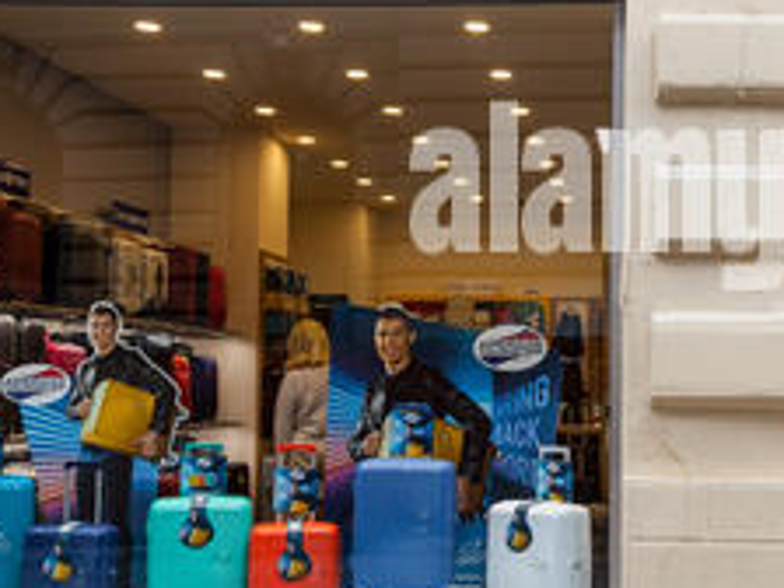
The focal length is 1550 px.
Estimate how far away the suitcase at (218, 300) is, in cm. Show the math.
Endpoints: (218, 265), (216, 329)
Real size ≈ 33.3 cm
Size in pixels = √((218 - 216)² + (329 - 265)²) = 64 px
Depth = focal length × real size / size in pixels = 1550 × 33.3 / 64 = 806.5 cm
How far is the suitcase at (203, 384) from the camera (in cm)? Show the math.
Endpoints: (204, 356), (204, 421)
Real size ≈ 32.8 cm
Size in pixels = 421 - 356 = 65 px
Depth = focal length × real size / size in pixels = 1550 × 32.8 / 65 = 782.2 cm
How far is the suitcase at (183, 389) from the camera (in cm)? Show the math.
Endpoints: (177, 349), (191, 420)
Real size ≈ 36.5 cm
Size in pixels = √((191 - 177)² + (420 - 349)²) = 72 px
Depth = focal length × real size / size in pixels = 1550 × 36.5 / 72 = 785.8 cm
